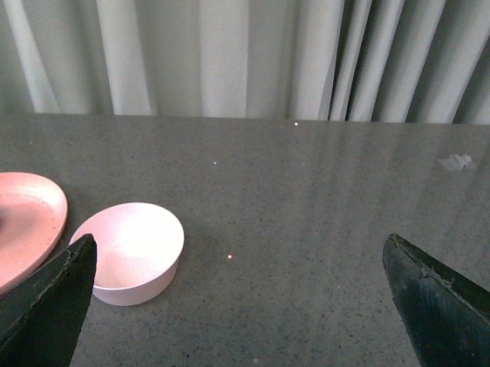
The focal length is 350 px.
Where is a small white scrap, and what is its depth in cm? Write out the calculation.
Pixel: (453, 162)
Endpoints: (439, 162), (472, 162)
Size in the image = 472 - 439 = 33 px
True size: about 5.6 cm
Depth = focal length * true size / size in the image = 350 * 5.6 / 33 = 59.4 cm
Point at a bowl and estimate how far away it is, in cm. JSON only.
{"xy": [138, 236], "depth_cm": 43.2}
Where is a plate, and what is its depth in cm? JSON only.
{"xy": [30, 203], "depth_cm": 49.7}
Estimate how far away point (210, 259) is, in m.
0.409
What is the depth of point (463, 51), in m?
0.616
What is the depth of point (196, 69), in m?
0.708
